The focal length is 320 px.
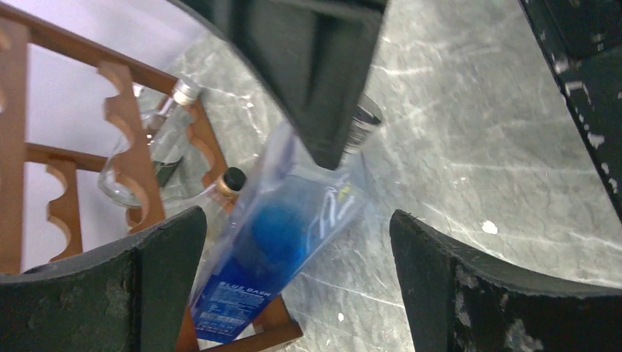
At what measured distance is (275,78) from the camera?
0.480 ft

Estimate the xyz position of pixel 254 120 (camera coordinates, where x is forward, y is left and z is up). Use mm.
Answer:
(437, 76, 79)

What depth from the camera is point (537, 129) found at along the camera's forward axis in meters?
0.232

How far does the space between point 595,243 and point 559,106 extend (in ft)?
0.319

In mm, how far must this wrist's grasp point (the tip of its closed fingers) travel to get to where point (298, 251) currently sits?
80

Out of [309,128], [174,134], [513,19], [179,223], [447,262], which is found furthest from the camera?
[174,134]

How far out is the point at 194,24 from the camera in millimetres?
606

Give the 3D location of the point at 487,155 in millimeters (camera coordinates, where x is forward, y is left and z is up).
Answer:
(251, -141, 18)

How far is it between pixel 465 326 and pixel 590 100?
22.6 cm

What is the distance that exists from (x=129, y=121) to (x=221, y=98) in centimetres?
15.3

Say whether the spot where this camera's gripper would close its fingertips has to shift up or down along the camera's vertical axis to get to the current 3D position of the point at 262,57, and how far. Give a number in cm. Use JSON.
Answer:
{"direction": "up", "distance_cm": 7.1}

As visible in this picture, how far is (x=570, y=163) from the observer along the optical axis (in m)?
0.217

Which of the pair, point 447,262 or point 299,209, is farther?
point 299,209

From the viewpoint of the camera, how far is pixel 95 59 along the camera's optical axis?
420mm

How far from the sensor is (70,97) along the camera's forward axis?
63.6 centimetres

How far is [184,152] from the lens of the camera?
0.533m

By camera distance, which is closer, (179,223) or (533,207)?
(179,223)

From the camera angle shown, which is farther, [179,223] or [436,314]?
[179,223]

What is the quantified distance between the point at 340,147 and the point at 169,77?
43.6cm

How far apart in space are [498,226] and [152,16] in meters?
0.643

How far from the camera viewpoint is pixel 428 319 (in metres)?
0.101

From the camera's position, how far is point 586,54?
0.720ft

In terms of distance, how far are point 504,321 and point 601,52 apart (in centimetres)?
24.9

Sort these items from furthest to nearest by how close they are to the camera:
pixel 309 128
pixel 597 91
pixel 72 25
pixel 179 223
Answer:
pixel 72 25
pixel 597 91
pixel 309 128
pixel 179 223

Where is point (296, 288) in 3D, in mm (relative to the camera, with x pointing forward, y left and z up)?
(346, 15, -121)

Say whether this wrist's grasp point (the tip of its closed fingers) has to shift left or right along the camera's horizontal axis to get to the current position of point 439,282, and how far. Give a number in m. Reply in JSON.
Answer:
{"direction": "right", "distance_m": 0.045}

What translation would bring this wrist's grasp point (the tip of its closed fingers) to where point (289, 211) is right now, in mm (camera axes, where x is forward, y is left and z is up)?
(45, 7, -3)
